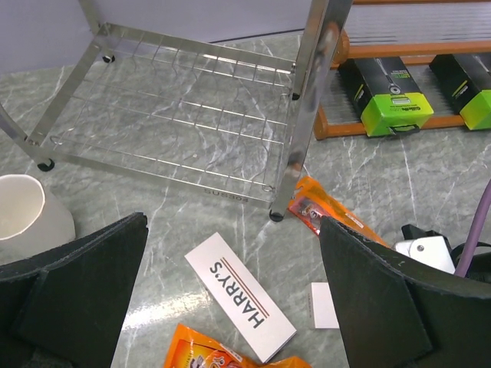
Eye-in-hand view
Distance from the jaw tips to the orange pack at column 311, row 203 along the approach axis in inches?
Answer: 8 in
tool tip to the white mug, distance please
Measure in inches.
Answer: 12 in
Lateral offset direction of the orange pack at column 311, row 203 relative to the TCP: left or right?
Answer: right
